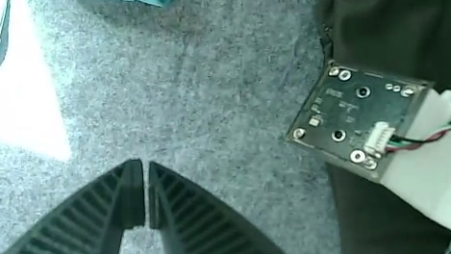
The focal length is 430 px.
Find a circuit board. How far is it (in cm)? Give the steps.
Position in the image: (350, 98)
Edges: (330, 162), (380, 73)
Span in the image = sqrt((380 - 330)^2 + (162 - 73)^2) = 102 px
Actual span ≈ 3.7 cm
Distance = focal length * actual span / span in the image = 430 * 3.7 / 102 = 15.6 cm
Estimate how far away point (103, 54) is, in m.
0.266
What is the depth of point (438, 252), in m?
0.231
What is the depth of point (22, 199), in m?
0.270
